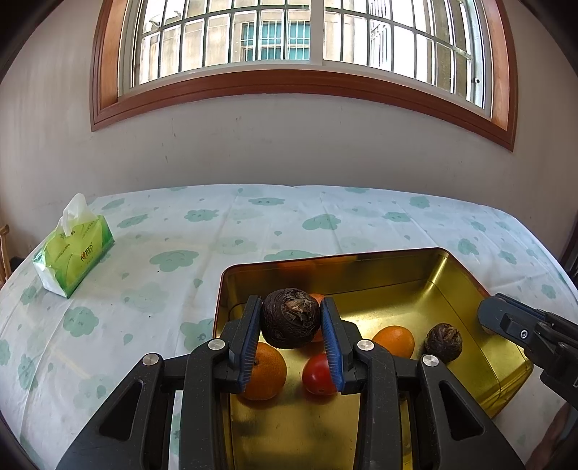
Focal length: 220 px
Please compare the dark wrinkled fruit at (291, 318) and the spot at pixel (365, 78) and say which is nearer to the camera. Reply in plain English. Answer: In the depth comparison of the dark wrinkled fruit at (291, 318) and the spot at pixel (365, 78), the closer one is the dark wrinkled fruit at (291, 318).
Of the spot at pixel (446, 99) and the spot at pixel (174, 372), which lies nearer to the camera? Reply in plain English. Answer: For the spot at pixel (446, 99) versus the spot at pixel (174, 372), closer to the camera is the spot at pixel (174, 372).
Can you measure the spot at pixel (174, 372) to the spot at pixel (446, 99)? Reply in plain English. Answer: The straight-line distance between the spot at pixel (174, 372) and the spot at pixel (446, 99) is 90.0 cm.
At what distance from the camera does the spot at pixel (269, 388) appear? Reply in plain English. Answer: From the viewpoint of this photo, the spot at pixel (269, 388) is 12.1 cm away.
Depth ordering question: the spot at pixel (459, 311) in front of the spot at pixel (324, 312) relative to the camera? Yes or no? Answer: no
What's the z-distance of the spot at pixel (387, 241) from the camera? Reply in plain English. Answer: The z-distance from the camera to the spot at pixel (387, 241) is 31.3 cm.
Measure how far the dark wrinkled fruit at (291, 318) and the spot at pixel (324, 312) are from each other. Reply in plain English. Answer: The vector from the dark wrinkled fruit at (291, 318) to the spot at pixel (324, 312) has a length of 1.7 cm.
